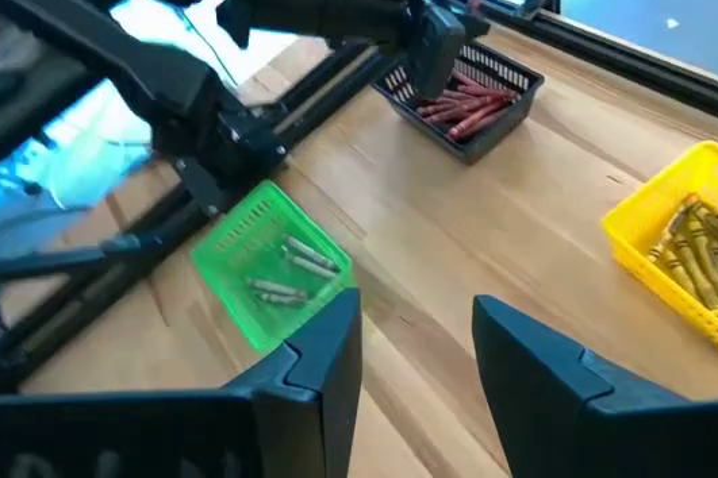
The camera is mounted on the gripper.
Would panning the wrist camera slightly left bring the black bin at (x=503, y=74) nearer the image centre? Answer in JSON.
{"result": "no"}

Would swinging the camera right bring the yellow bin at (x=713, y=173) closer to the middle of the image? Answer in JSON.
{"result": "yes"}

